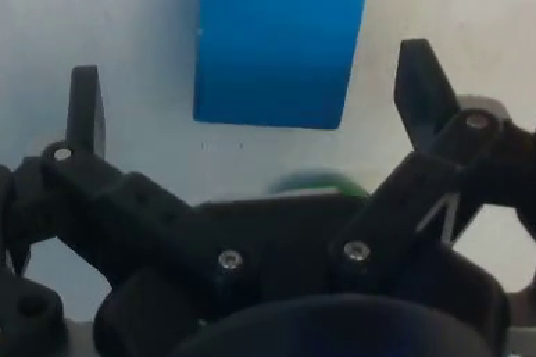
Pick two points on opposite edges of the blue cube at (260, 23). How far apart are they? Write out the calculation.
True size ≈ 4.8 cm
Edge pixels: (199, 21), (358, 28)
Apparent size = √((358 − 199)² + (28 − 21)²) = 159 px
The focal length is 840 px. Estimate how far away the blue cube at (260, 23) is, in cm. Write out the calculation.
Depth = focal length × true size ÷ apparent size = 840 × 4.8 ÷ 159 = 25.4 cm
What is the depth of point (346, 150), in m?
0.34
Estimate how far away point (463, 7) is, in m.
0.30
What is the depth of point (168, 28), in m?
0.31
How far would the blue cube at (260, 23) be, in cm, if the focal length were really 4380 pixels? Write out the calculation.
Depth = focal length × true size ÷ apparent size = 4380 × 4.8 ÷ 159 = 132.2 cm
